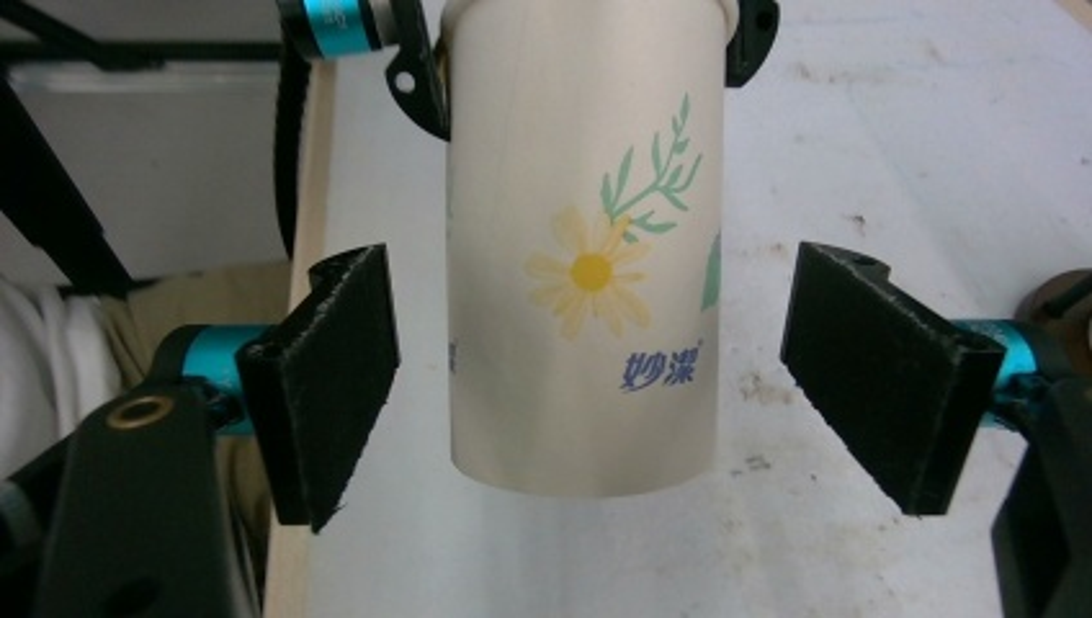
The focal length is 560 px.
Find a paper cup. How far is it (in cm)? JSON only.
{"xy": [585, 78], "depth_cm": 7.6}
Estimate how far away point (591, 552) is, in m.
0.19
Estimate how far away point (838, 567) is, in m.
0.19
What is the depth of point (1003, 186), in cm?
29.9
